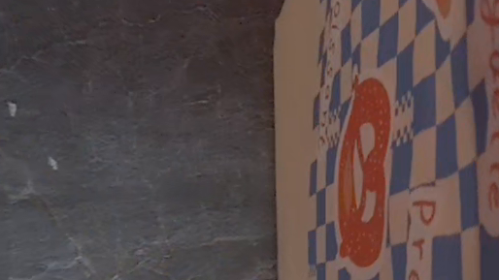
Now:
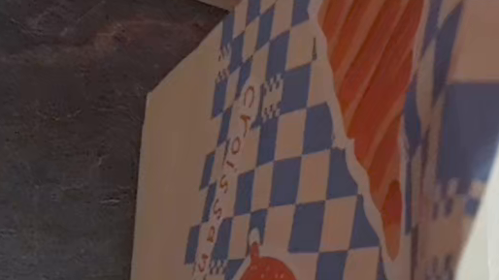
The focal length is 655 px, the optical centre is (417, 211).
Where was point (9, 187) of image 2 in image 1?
[105, 95]
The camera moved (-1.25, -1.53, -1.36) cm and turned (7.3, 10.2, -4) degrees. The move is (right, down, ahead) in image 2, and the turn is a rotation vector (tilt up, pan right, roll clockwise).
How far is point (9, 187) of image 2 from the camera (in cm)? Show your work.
Same point in image 1: (105, 95)
Lens distortion: small, but non-square pixels can throw off triangulation
Depth ≈ 30.0 cm
